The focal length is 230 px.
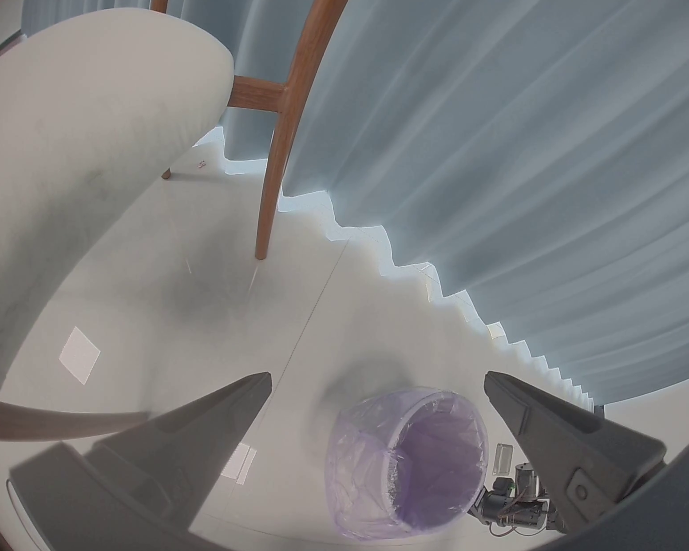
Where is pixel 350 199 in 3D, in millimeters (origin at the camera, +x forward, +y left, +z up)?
(518, -11, 176)

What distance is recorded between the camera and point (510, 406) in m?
0.065

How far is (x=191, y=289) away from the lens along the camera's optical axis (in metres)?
0.439

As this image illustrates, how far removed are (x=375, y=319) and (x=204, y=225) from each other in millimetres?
483

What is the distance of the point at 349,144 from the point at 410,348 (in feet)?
1.801

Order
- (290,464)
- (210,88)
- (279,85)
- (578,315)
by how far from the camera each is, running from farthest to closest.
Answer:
(578,315), (290,464), (279,85), (210,88)

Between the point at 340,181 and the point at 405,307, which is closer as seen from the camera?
the point at 340,181

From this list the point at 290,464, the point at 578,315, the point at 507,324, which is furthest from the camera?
the point at 507,324

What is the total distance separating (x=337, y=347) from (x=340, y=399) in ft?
0.389

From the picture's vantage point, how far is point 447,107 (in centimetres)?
29.5

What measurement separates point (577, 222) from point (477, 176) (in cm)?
25.4

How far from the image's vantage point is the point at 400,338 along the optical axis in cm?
60.9

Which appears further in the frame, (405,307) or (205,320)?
(405,307)

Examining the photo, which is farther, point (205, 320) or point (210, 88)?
point (205, 320)

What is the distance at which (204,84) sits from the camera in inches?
4.17

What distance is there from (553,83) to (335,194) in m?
0.522

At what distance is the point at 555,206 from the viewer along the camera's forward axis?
0.374 metres

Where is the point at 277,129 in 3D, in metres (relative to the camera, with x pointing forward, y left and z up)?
(0.222, 0.077, 0.157)

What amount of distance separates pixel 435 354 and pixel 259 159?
2.510 feet

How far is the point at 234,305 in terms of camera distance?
1.529ft

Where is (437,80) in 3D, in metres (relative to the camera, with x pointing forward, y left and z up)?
(0.266, -0.136, 0.303)

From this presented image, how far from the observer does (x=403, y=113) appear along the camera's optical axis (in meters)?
0.341

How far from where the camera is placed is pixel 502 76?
23.4 cm
